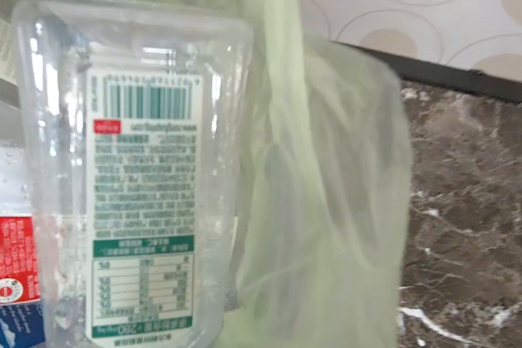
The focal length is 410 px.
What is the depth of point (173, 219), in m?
0.104
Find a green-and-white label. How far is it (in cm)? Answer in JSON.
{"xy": [144, 106], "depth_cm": 9.5}
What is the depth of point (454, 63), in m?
0.416
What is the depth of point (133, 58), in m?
0.093
